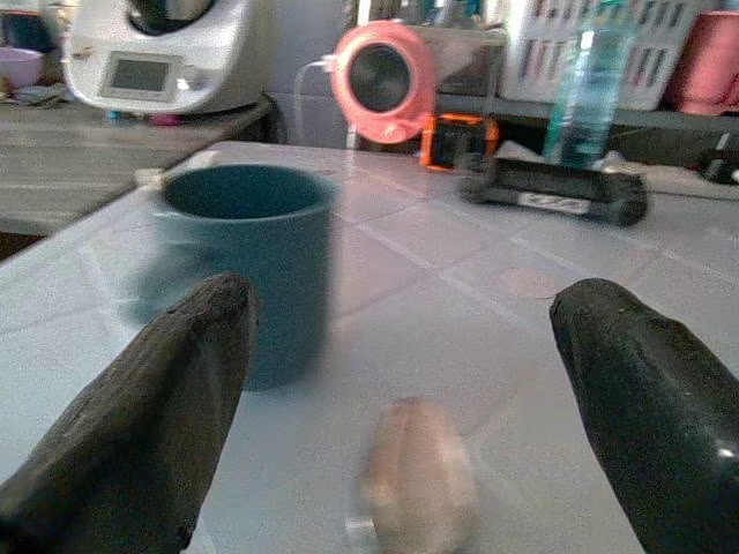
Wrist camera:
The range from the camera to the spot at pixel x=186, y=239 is 7 inches.
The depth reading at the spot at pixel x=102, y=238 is 14 inches.
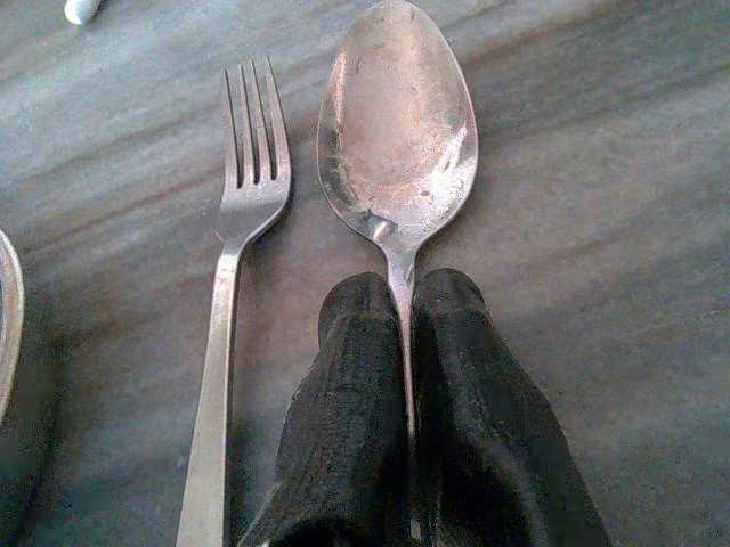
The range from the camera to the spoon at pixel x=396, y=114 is 5 inches.
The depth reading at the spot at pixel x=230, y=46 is 7 inches.
